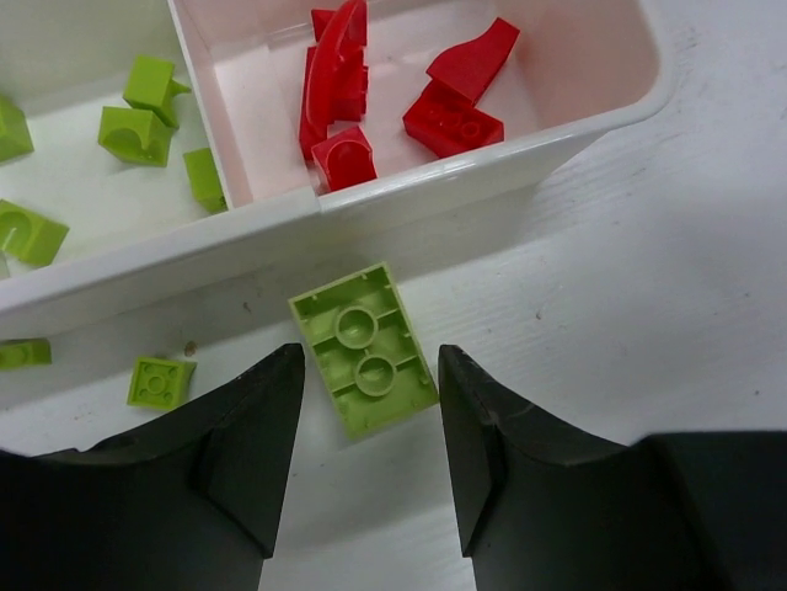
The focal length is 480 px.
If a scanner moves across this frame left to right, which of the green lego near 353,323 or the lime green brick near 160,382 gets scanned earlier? The lime green brick.
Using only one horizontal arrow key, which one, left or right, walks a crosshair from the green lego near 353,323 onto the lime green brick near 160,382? Left.
